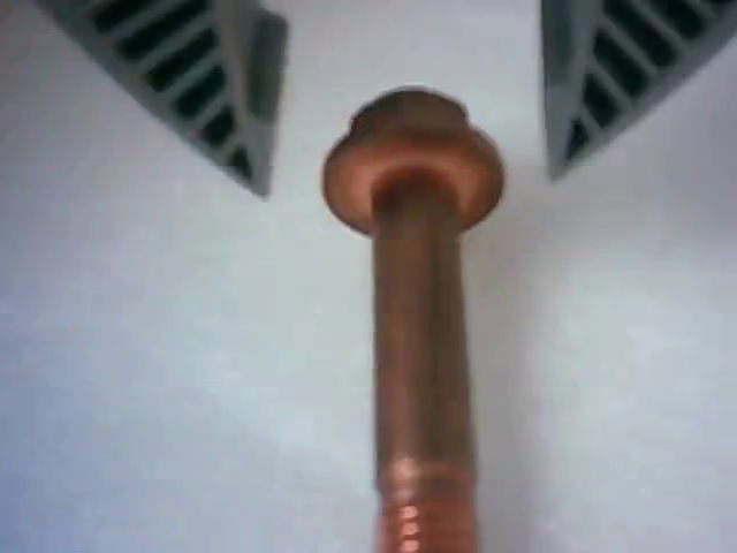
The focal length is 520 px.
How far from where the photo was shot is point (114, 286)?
13.4cm

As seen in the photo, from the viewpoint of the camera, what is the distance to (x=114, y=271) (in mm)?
131

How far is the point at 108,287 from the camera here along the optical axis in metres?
0.133

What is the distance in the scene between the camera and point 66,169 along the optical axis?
0.113 meters

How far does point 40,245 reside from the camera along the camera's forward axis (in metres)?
0.121

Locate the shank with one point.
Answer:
(420, 380)

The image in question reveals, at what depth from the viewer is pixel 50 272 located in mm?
126

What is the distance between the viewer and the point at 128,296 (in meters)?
0.137

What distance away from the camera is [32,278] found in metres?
0.126
